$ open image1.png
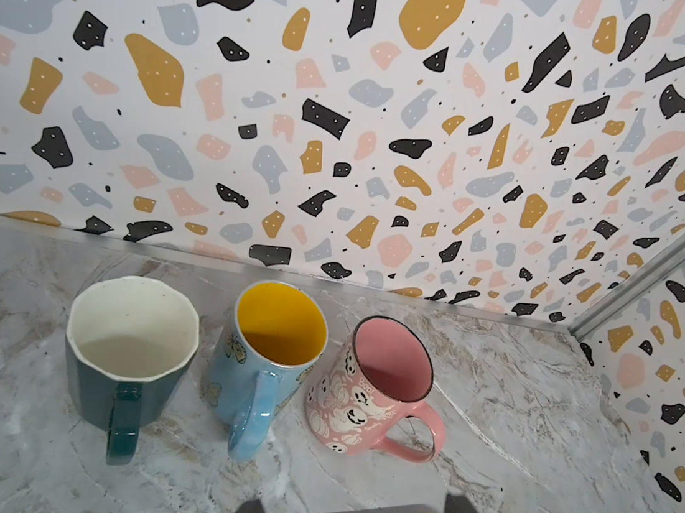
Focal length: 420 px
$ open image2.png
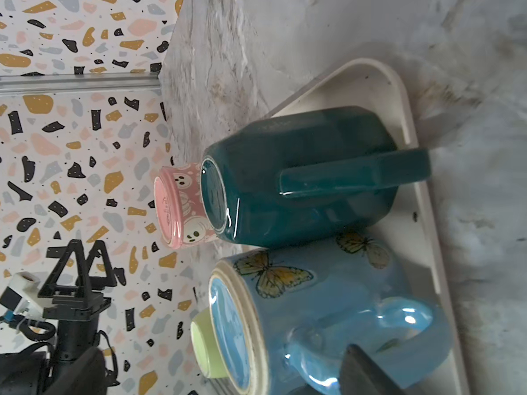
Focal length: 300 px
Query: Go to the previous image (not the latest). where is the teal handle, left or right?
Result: left
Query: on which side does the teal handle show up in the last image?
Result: right
